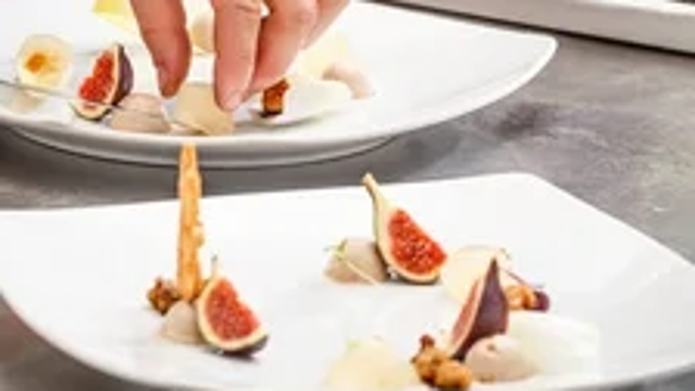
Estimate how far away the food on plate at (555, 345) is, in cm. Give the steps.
Edge pixels: (511, 337), (600, 337)
True size ≈ 3.5 cm
Apparent size = 600 - 511 = 89 px
Focal length ≈ 4360 px
Distance from the camera = focal length · true size / apparent size = 4360 · 3.5 / 89 = 171.5 cm
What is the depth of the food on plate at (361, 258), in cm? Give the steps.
Edge pixels: (326, 269), (388, 269)
True size ≈ 2.6 cm
Apparent size = 388 - 326 = 62 px
Distance from the camera = focal length · true size / apparent size = 4360 · 2.6 / 62 = 182.8 cm
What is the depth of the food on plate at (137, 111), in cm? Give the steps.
Edge pixels: (102, 121), (171, 125)
True size ≈ 3.2 cm
Apparent size = √((171 - 102)² + (125 - 121)²) = 69 px
Distance from the camera = focal length · true size / apparent size = 4360 · 3.2 / 69 = 202.2 cm
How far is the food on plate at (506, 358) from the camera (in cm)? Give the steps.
Edge pixels: (463, 363), (537, 363)
True size ≈ 2.9 cm
Apparent size = 537 - 463 = 74 px
Distance from the camera = focal length · true size / apparent size = 4360 · 2.9 / 74 = 170.9 cm
